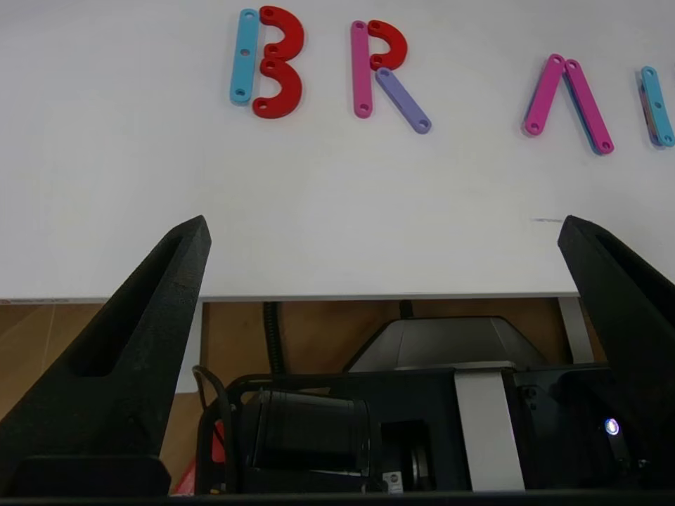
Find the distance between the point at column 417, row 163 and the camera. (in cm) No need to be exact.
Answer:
45 cm
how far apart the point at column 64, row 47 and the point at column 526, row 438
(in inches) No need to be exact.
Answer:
23 in
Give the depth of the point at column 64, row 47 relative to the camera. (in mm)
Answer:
436 mm
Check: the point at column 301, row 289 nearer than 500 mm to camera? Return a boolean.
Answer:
true
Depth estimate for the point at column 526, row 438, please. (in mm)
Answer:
428 mm
